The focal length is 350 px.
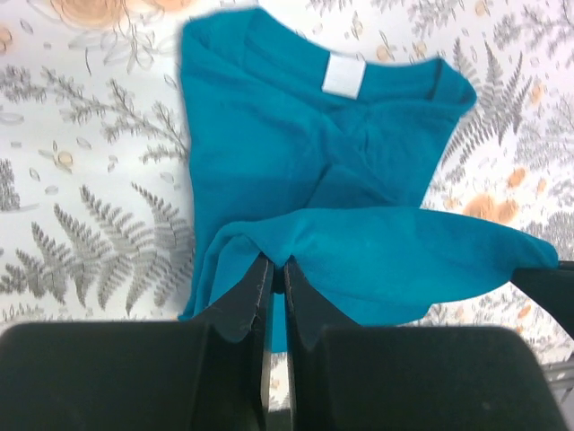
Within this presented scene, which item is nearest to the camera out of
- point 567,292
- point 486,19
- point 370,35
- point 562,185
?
point 567,292

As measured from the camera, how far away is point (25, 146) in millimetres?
196

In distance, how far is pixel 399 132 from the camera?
0.898 feet

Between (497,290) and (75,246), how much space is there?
0.448 m

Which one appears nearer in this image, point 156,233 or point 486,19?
point 156,233

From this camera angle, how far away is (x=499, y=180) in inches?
13.60

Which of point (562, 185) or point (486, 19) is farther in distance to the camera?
point (562, 185)

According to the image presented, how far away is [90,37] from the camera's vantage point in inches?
7.33

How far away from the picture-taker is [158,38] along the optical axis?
197 millimetres

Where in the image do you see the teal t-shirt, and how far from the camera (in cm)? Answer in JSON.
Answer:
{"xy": [296, 153], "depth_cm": 24.6}

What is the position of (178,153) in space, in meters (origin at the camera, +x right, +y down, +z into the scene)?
(-0.066, -0.042, 0.227)

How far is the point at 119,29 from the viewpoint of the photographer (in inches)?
7.45

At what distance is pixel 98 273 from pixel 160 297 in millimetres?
48

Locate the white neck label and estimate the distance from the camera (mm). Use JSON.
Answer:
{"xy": [342, 74], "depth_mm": 242}

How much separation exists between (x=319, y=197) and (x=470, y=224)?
0.100m

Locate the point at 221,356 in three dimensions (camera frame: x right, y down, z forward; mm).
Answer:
(-8, 18, 45)

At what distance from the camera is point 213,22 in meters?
0.201

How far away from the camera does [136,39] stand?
194mm

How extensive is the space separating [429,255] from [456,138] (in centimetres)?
14.9
